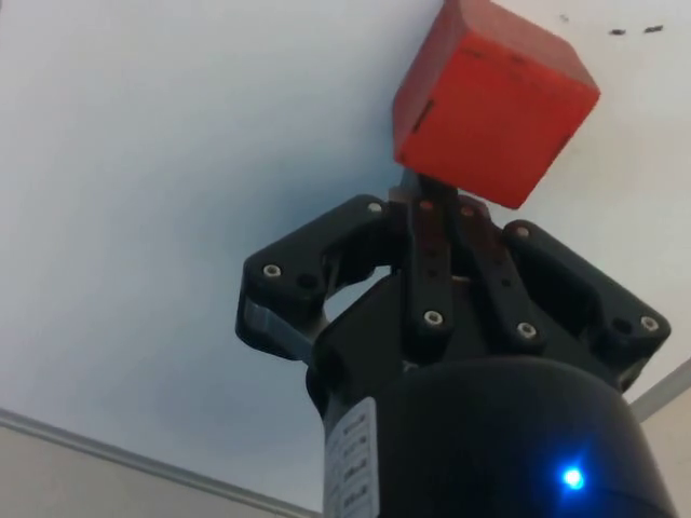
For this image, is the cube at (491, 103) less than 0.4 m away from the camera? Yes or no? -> yes
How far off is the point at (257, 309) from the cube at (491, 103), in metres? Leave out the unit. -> 0.101
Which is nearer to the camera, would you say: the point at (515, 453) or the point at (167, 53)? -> point at (515, 453)
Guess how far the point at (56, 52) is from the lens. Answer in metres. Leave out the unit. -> 0.261
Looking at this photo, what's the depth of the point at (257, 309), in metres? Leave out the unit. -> 0.163
